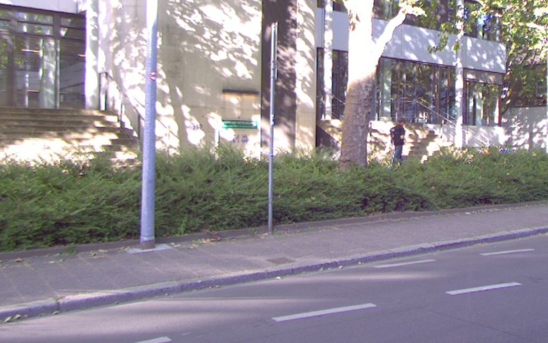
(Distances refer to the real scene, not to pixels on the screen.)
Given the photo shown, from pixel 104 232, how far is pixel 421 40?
24.0 metres

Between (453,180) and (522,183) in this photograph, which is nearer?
(453,180)

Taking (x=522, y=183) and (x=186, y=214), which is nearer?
(x=186, y=214)

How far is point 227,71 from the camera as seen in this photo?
18.0 m

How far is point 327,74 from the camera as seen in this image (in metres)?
21.2

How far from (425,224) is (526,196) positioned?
4.65 m

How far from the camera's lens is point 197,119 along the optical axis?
17.6 m

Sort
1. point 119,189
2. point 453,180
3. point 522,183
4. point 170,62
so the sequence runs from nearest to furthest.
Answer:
point 119,189
point 453,180
point 522,183
point 170,62

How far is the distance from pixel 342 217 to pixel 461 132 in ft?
55.1

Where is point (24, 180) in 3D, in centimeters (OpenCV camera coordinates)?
(-339, 10, 862)

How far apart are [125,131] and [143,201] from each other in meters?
9.18

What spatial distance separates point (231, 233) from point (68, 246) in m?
2.31

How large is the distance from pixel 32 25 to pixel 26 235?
18.4 meters

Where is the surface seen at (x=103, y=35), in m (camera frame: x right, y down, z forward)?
(-4.92, -3.86, 17.83)

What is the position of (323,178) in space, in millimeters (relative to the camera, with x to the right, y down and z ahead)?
(916, 131, 10626)

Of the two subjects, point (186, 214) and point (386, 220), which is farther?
point (386, 220)

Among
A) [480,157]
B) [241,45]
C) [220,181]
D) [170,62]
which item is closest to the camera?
[220,181]

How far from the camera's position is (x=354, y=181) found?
10802 mm

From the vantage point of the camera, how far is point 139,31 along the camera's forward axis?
17.0 metres

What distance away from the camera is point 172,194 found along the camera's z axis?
9.41 metres

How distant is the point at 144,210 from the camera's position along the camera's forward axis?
828cm

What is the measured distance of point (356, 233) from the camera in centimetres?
938

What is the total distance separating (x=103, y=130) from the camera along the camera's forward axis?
15855 mm
